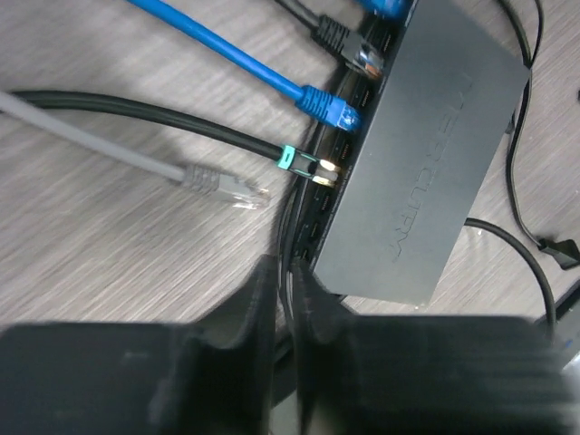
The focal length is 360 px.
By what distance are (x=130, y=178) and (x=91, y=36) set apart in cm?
5.6

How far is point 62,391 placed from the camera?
0.099 feet

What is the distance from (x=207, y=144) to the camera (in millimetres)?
167

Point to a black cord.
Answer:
(292, 227)

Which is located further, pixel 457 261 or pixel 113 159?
pixel 457 261

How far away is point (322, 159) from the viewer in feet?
0.580

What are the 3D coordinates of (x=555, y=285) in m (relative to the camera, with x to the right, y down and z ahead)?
(0.292, 0.073, 0.388)

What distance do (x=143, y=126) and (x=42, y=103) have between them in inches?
1.42

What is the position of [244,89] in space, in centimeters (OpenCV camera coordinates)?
(-2.2, -6.1, 16.5)

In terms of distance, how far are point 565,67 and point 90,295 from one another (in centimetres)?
35.0

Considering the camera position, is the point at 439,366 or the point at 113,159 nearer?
the point at 439,366

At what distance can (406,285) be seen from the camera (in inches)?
8.85

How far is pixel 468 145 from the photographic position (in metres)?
0.207

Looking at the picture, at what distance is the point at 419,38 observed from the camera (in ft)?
0.556

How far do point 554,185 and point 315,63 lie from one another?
266 mm

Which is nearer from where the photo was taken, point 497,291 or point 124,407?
point 124,407

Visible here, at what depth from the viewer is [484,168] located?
0.721 ft

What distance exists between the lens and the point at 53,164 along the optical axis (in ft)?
0.463
